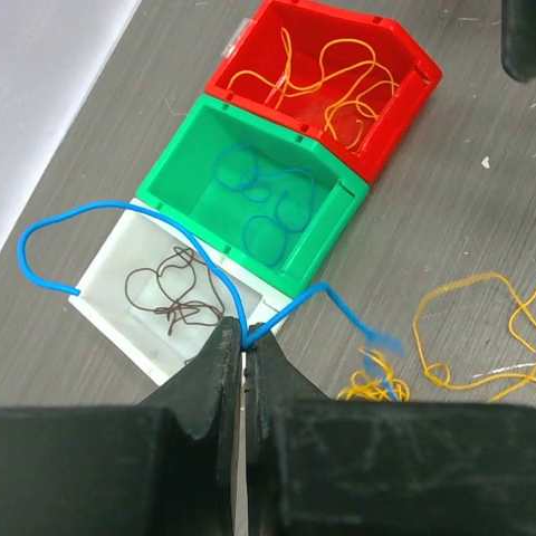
Do you know how wide the green plastic bin at pixel <230, 151> is (inches)? Answer in JSON.
=> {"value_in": 4.7}
How long is the green plastic bin at pixel <230, 151> (inches)? Answer in JSON.
=> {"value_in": 7.2}
which one is more distant the red bin at pixel <319, 22> or the green plastic bin at pixel <230, 151>
Answer in JSON.
=> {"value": "green plastic bin"}
Based on this photo, what's the distance between the red bin at pixel <319, 22> and the green plastic bin at pixel <230, 151> (inches)? Answer in JSON.
=> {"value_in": 5.9}
